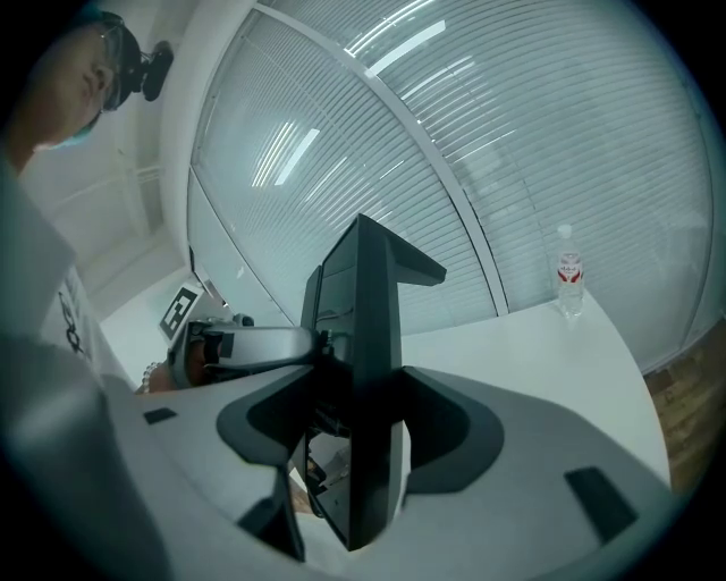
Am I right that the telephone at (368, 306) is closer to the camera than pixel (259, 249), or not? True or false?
true
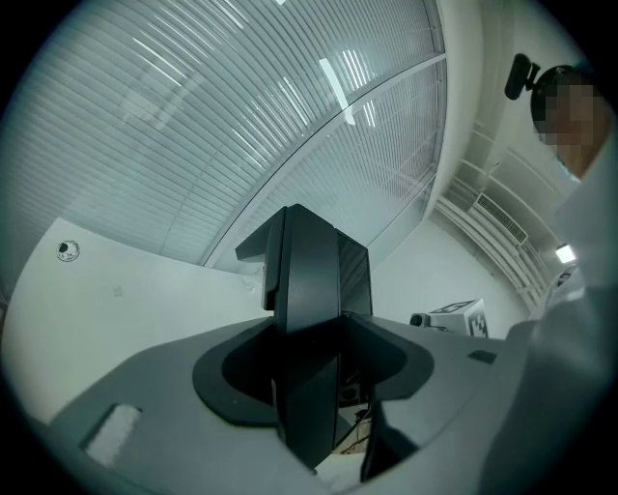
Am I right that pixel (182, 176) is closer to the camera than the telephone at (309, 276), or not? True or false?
false
